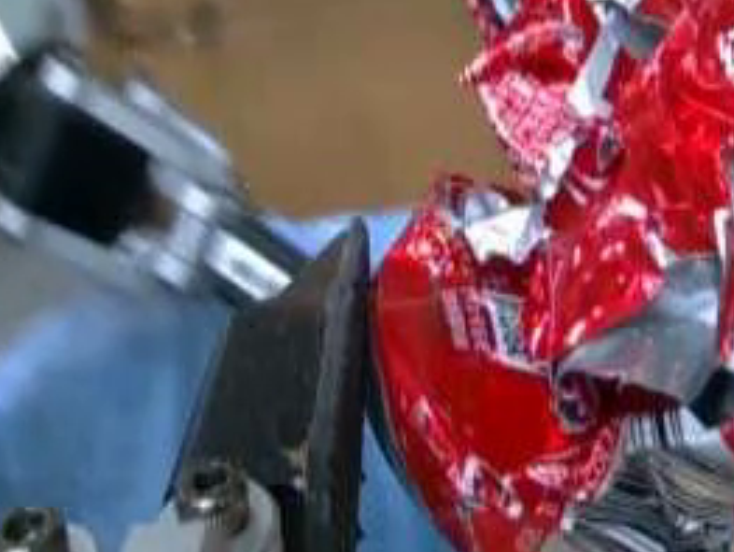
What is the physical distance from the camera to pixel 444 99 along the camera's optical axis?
70.3 cm

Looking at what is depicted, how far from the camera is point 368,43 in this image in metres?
0.67

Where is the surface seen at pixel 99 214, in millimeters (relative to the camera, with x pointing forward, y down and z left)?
(266, -13, 76)

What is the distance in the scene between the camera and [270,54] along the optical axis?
65.4cm

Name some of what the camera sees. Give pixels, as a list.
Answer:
- crushed red can [634,351]

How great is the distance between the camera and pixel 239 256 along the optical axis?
0.28 metres

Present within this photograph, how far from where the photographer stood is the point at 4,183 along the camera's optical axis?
0.856ft

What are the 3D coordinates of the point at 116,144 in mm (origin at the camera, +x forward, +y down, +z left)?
(262, -28, 70)

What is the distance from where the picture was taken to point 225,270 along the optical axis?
27.7cm

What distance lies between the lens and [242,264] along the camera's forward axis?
10.92 inches

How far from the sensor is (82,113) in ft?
0.84
